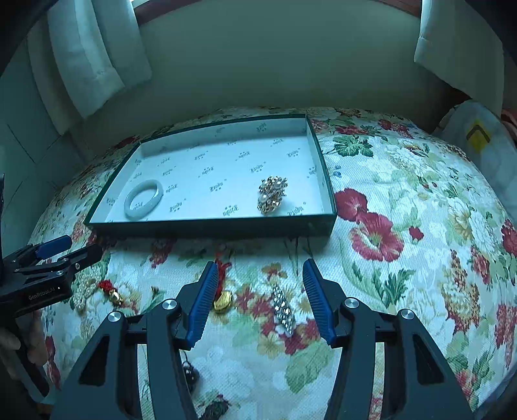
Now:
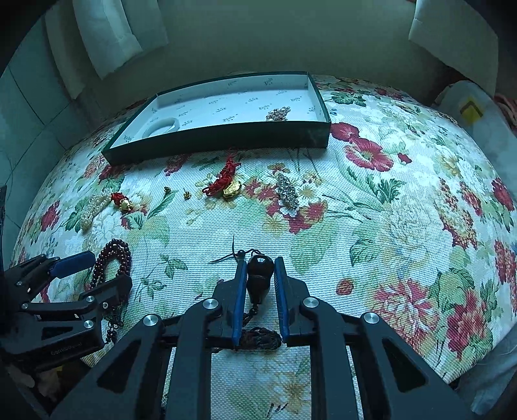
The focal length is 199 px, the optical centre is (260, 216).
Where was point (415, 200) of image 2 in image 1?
[422, 292]
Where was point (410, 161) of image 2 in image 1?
[422, 235]
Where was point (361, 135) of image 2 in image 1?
[369, 207]
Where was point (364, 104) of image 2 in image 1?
[371, 153]
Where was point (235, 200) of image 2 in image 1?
[227, 315]
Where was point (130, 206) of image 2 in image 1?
[120, 300]
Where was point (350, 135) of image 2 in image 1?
[357, 210]
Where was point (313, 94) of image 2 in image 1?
[313, 148]
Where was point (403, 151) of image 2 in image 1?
[414, 222]
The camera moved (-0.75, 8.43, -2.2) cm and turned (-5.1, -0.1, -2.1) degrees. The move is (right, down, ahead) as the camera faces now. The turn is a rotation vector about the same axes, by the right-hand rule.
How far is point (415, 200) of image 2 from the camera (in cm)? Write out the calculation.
Match in image 1: (422, 292)
Lens distortion: too large to triangulate
Estimated depth ≈ 16.1 cm
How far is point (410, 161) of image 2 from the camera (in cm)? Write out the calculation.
Match in image 1: (422, 235)
Lens distortion: too large to triangulate
Estimated depth ≈ 19.3 cm
